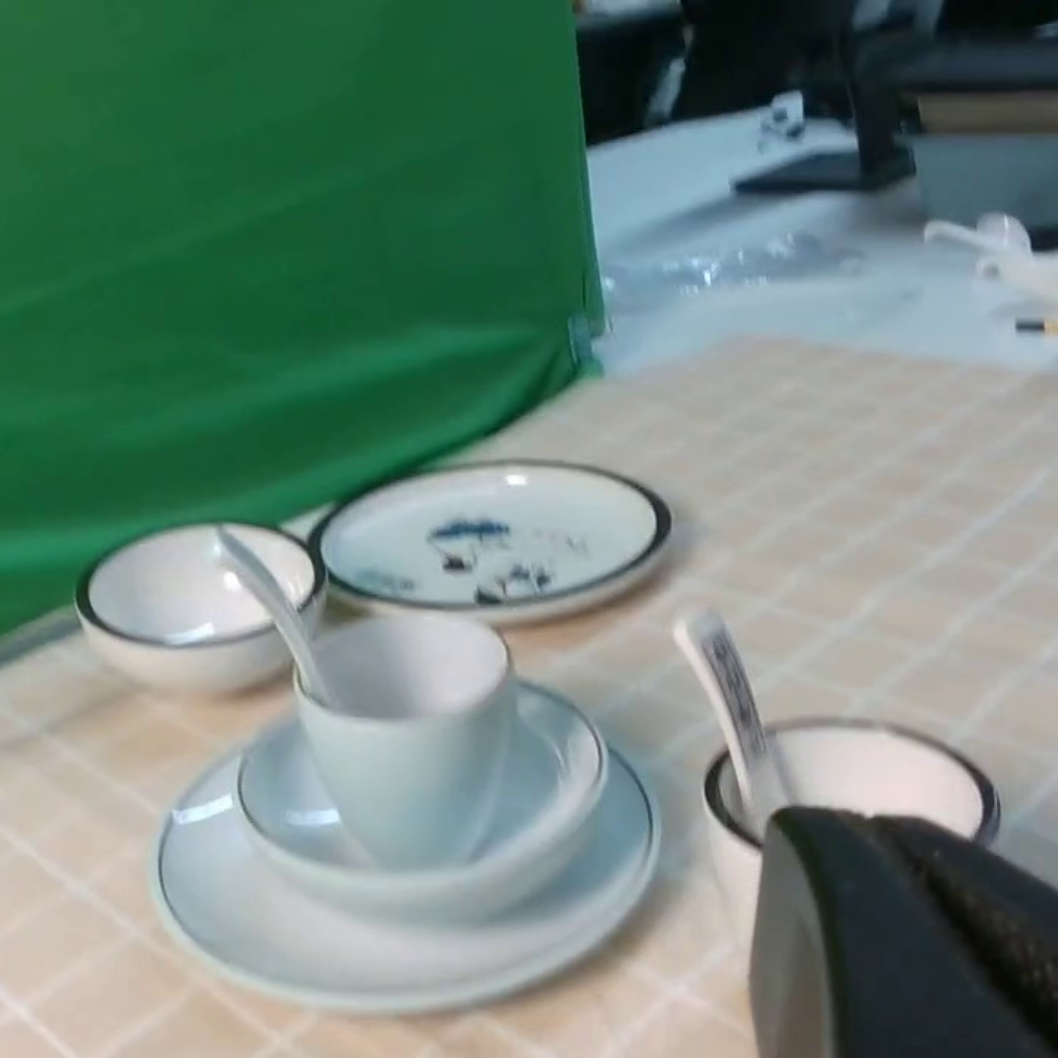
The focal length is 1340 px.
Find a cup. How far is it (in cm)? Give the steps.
Position in the image: (416, 666)
Endpoints: (308, 741), (507, 741)
Span in the image = 507 - 308 = 199 px
Physical span ≈ 6.5 cm
Depth = focal length × physical span / span in the image = 1340 × 6.5 / 199 = 43.8 cm
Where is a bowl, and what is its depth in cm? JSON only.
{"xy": [211, 659], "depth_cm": 56.7}
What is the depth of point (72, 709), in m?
0.620
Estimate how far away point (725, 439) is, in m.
0.847
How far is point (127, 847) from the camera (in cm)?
52.0
